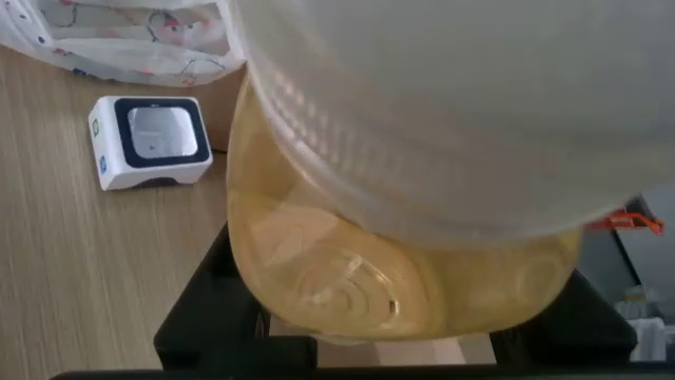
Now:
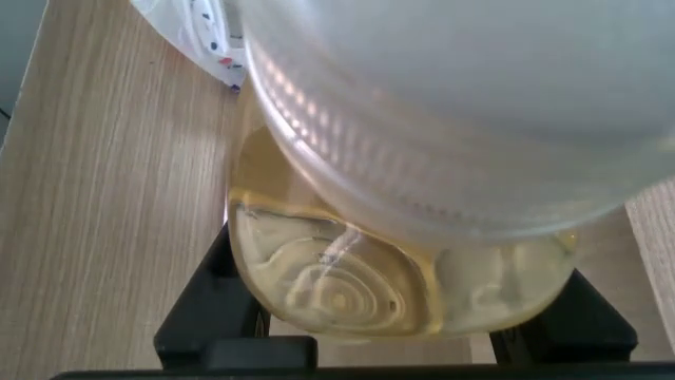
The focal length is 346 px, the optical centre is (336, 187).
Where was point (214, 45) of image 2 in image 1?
[42, 40]
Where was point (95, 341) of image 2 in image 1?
[18, 271]
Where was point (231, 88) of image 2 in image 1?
[73, 71]
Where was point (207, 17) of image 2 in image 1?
[24, 17]
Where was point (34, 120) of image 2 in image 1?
out of view
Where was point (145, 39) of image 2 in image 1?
out of view
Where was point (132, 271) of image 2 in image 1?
[31, 222]
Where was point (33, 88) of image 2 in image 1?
out of view
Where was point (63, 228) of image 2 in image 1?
out of view
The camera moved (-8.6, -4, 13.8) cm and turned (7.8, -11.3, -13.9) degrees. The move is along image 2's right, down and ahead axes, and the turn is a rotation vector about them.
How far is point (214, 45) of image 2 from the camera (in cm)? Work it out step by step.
In image 1: (42, 40)
Lens distortion: small
Corrected for the turn = (42, 40) rotated by (-7.8, 11.3, 13.9) degrees = (184, 59)
Disparity in x = 184 - 214 = -30 px
Pixels from centre = 184 - 336 = -152 px
Depth = (focal length * move right - pixels from centre * move ahead) / disparity = (346 * (-8.6) - (-152) * 13.8) / (-30) = (-2975.6 - (-2097.6)) / (-30) = -878 / (-30) = 29.3 cm
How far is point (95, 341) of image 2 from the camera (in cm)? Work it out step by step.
In image 1: (18, 271)
Lens distortion: small
Corrected for the turn = (18, 271) rotated by (-7.8, 11.3, 13.9) degrees = (105, 243)
Disparity in y = 243 - 341 = -98 px
Pixels from centre = 243 - 187 = 56 px
Depth = (focal length * move down - pixels from centre * move ahead) / disparity = (346 * (-4) - 56 * 13.8) / (-98) = (-1384 - 772.8) / (-98) = -2156.8 / (-98) = 22.0 cm
